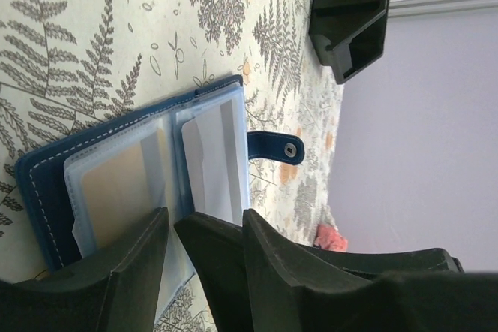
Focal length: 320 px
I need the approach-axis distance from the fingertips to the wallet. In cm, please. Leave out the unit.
1.8

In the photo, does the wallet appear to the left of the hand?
yes

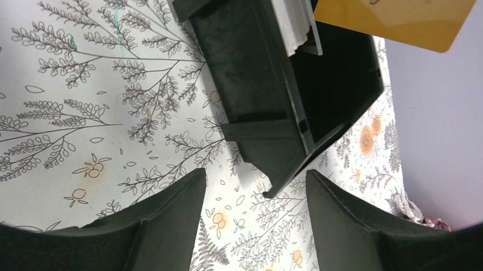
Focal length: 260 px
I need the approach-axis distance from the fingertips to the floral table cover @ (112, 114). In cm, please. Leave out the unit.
2.8

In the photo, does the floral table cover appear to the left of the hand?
yes

